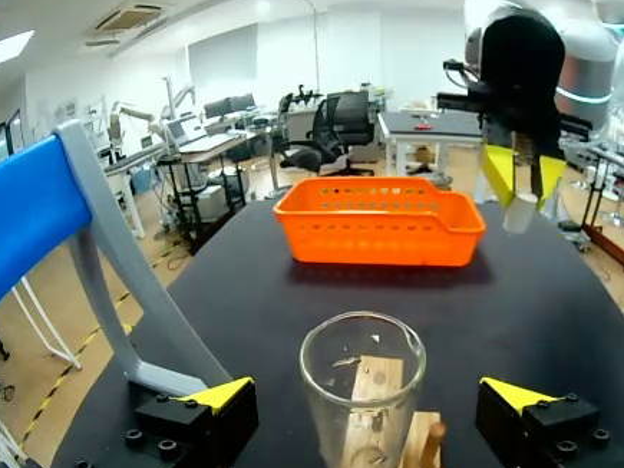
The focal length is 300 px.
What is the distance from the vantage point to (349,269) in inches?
17.04

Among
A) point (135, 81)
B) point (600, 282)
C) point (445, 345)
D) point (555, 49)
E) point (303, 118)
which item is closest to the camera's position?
point (555, 49)

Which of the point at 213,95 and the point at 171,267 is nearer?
the point at 171,267

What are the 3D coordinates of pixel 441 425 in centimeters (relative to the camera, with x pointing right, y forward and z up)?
(7.6, 14.7, -11.7)

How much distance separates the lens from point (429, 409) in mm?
221

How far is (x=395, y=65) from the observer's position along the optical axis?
430.3cm

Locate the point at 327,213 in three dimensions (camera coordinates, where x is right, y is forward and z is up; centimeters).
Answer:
(2.0, 40.1, 2.7)

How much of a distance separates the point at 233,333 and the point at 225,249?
0.722 feet

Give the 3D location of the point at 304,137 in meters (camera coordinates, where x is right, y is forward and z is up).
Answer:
(-0.120, 3.746, 1.230)

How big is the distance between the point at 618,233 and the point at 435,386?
3060 mm

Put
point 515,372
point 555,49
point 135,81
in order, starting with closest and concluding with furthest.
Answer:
point 555,49, point 515,372, point 135,81

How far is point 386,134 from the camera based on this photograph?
160.7 centimetres

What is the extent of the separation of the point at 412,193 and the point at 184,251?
2.157 meters

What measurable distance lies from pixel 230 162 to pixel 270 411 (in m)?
4.381

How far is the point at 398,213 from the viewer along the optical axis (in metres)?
0.372

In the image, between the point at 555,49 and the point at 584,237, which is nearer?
the point at 555,49

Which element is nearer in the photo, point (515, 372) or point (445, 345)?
point (515, 372)

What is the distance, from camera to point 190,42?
478.4cm

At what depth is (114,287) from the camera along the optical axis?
1993mm

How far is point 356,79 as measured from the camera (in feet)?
14.983

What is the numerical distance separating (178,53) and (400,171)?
5.819 metres

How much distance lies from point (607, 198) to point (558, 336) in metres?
4.030

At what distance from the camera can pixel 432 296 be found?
0.357 metres
